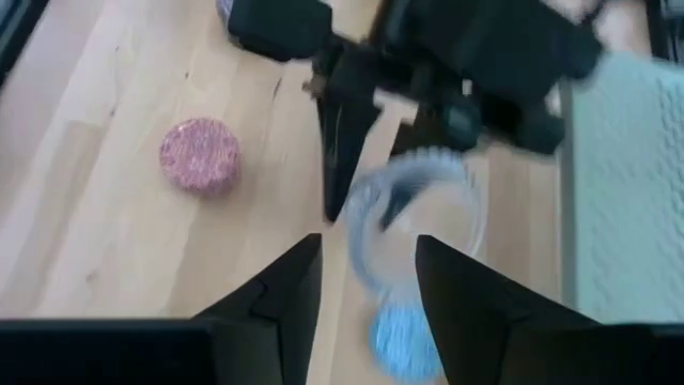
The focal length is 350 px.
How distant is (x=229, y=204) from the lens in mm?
313

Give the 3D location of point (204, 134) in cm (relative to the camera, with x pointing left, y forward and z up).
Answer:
(11.2, 28.6, 4.7)

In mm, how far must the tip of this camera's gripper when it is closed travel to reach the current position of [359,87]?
92

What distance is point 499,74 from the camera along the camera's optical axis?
147 millimetres

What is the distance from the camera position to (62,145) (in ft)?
0.982

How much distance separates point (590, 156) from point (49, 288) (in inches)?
16.24

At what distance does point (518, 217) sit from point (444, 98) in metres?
0.245

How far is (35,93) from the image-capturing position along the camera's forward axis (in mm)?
307

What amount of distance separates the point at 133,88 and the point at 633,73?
1.401 ft

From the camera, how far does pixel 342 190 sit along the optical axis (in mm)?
200

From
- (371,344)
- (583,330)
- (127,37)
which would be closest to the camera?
(583,330)

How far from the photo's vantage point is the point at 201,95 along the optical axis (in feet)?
1.104

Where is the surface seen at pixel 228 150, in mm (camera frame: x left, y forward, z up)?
(93, 287, 34)

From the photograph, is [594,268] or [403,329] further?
[403,329]

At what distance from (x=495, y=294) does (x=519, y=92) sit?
0.113 metres

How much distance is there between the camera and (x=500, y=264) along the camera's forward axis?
1.142ft

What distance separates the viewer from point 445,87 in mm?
177

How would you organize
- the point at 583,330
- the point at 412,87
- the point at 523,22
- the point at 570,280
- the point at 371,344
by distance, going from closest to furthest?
the point at 583,330, the point at 523,22, the point at 412,87, the point at 570,280, the point at 371,344

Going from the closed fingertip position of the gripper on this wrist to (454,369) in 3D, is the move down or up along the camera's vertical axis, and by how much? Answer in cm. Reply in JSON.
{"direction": "down", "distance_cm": 2.3}

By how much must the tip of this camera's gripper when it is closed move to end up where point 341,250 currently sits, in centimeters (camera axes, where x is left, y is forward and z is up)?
(0.9, 21.2, -3.7)

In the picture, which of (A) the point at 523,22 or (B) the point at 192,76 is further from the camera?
(B) the point at 192,76

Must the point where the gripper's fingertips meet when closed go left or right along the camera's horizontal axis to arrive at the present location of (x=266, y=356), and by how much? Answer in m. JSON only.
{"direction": "left", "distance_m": 0.022}

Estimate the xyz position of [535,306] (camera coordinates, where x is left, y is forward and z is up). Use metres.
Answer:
(-0.036, 0.063, -0.021)

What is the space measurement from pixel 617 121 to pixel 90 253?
41.9 centimetres

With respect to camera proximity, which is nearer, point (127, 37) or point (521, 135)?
point (521, 135)

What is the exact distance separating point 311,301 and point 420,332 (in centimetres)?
22.1

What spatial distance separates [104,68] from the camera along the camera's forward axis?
0.325 m
